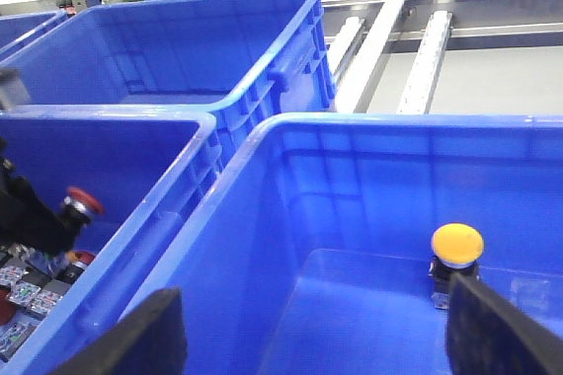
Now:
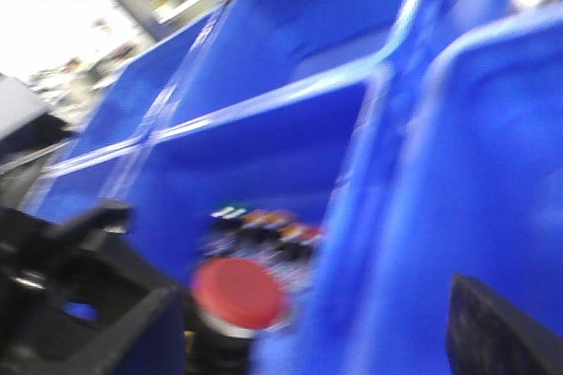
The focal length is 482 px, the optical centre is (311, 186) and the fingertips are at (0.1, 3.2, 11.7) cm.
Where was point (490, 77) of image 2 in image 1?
[298, 152]
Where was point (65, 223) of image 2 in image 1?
out of view
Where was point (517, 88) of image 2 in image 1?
[316, 168]
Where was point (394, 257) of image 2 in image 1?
[166, 279]
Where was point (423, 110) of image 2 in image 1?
[238, 158]
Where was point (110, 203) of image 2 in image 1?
out of view
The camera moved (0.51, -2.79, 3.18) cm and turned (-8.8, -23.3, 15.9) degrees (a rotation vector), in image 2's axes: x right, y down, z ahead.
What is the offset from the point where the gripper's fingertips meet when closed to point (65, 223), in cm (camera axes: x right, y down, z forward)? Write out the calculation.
Match in image 1: out of view, so can't triangulate
Estimated depth ≈ 22.8 cm
Right of the camera = (x − centre x) × depth ÷ focal length = (65 − 311) × 22.8 ÷ 482 = -11.6 cm
Down from the camera = (y − centre y) × depth ÷ focal length = (223 − 186) × 22.8 ÷ 482 = 1.8 cm
From the fingertips = (right, down, depth) − fingertips = (-11.6, 1.8, 22.8) − (0.1, 3.2, 11.7) = (-11.7, -1.4, 11.1) cm
Is that point where the fingertips would close? no
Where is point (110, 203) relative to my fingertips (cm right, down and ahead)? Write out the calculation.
Match in image 1: out of view, so can't triangulate
Estimated depth ≈ 24.3 cm
Right of the camera = (x − centre x) × depth ÷ focal length = (110 − 311) × 24.3 ÷ 482 = -10.1 cm
Down from the camera = (y − centre y) × depth ÷ focal length = (203 − 186) × 24.3 ÷ 482 = 0.9 cm
From the fingertips = (right, down, depth) − fingertips = (-10.1, 0.9, 24.3) − (0.1, 3.2, 11.7) = (-10.2, -2.3, 12.6) cm
Is that point where the fingertips would close? no
